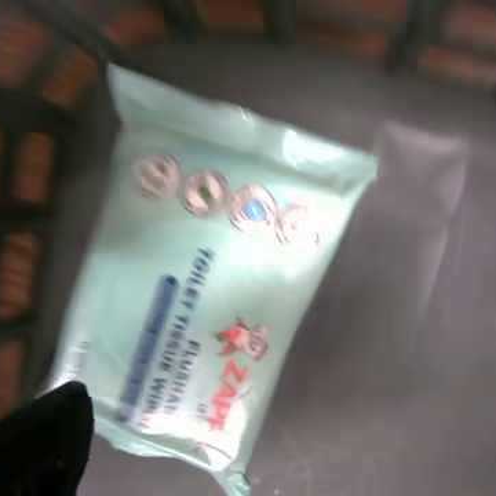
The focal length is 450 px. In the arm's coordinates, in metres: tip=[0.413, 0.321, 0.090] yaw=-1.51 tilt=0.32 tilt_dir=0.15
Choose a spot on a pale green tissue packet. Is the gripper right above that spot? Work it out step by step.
Pale green tissue packet: at (205, 262)
Where the gripper would land: (300, 331)
Gap right in the picture ≈ -0.030 m
Gap up in the picture ≈ 0.024 m
Picture right, in the arm's axes = (cos(yaw), sin(yaw)) = (cos(-1.51), sin(-1.51)) = (0.061, -0.998)
Picture up, in the arm's axes = (-sin(yaw), cos(yaw)) = (0.998, 0.061)
Move = gap right * picture right + gap up * picture up = -0.030 * (0.061, -0.998) + 0.024 * (0.998, 0.061) = (0.022, 0.031) m
Target = tip + move = (0.413, 0.321) + (0.022, 0.031) = (0.435, 0.352) m
Length of the move = sqrt(0.022^2 + 0.031^2) = 0.038 m
Lined up (within 0.02 m)? 0.038 >= 0.02, so no
